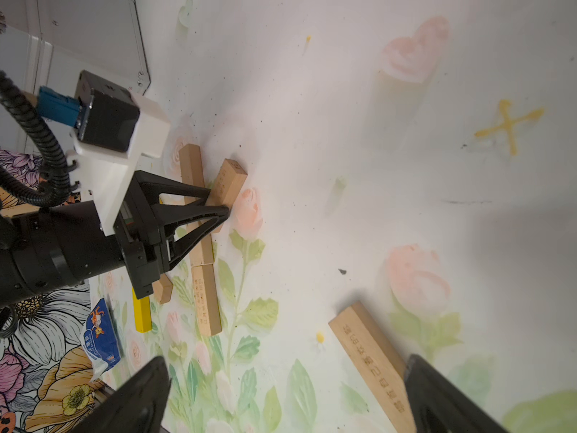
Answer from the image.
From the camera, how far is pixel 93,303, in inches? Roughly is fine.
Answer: About 24 inches.
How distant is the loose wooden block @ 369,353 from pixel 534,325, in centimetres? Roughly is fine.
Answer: It comes to 9 centimetres.
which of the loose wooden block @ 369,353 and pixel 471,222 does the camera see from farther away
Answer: I'd go with the loose wooden block @ 369,353.
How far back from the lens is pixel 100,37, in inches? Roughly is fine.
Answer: Around 14 inches.
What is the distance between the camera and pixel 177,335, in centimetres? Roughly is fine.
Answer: Approximately 34 centimetres.
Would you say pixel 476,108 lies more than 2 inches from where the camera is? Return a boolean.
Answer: True
